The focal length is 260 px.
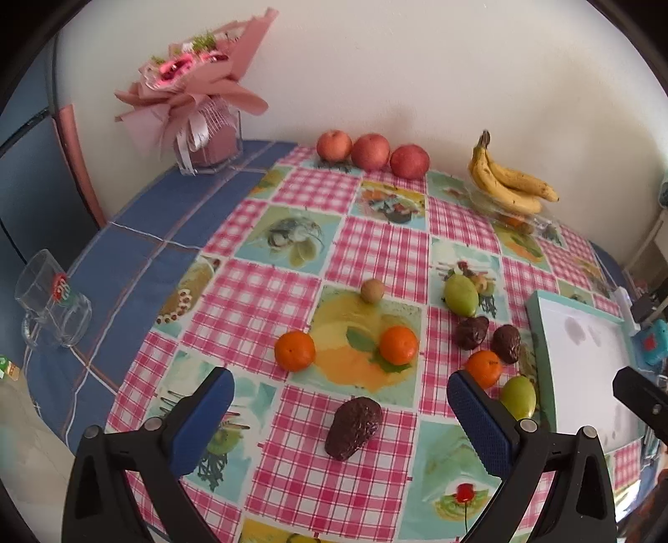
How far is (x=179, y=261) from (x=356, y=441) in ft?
0.983

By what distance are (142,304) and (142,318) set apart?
0.074 feet

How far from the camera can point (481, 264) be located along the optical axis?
0.328 metres

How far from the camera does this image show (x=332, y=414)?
0.204 metres

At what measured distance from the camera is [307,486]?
0.532ft

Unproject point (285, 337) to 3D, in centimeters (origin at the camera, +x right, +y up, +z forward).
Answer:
(-4.6, -3.8, 21.6)

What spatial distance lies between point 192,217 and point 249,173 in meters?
0.152

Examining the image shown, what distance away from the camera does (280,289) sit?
280 mm

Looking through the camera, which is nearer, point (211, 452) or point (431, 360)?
point (211, 452)

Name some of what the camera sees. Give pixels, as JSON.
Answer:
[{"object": "glass mug", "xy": [52, 301]}]

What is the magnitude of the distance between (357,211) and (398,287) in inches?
5.62

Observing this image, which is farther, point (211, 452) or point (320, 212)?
point (320, 212)

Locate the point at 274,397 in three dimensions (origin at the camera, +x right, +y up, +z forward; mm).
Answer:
(-56, -91, 209)

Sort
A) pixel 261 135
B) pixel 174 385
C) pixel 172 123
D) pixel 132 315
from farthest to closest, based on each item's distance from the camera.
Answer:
pixel 261 135
pixel 172 123
pixel 132 315
pixel 174 385

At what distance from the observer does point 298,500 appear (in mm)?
153

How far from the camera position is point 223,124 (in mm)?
341

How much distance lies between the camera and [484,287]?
0.283 metres

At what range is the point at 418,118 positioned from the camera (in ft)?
1.402
